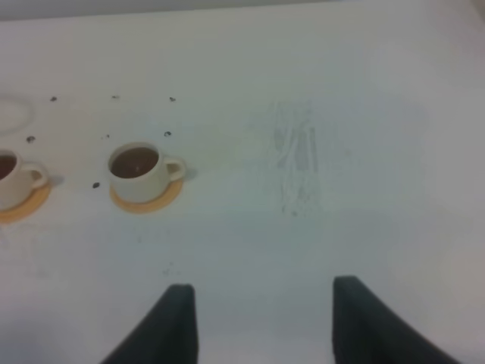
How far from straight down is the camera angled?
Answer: approximately 42 deg
